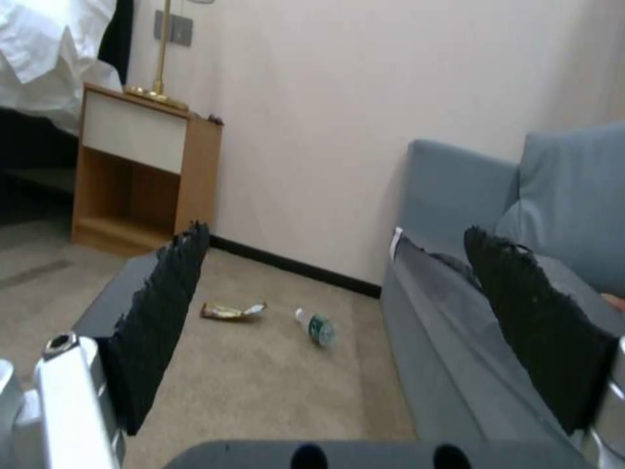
Compared to the point at (614, 251), how much farther from the lens is the point at (155, 85)? Give it in inches. -> approx. 15.1 in
How far is the flat dark wrapper @ (233, 311) to the small bottle @ (315, 326)? Give it in inches. -> approx. 10.5 in
Judging by depth only, is the flat dark wrapper @ (233, 311) nearer to the viewer than the point at (598, 94)? -> yes
Of the point at (146, 73) and the small bottle @ (315, 326), which is a longer way from the camera? -> the point at (146, 73)
In this image, is the point at (547, 189) over 20 in away from the camera? -> yes
the depth at the point at (329, 34)? Give it in inches. -> approx. 56.8 in
How far does the point at (509, 376) lie from the point of view of this shot? Give it in inches. -> approx. 15.8 in
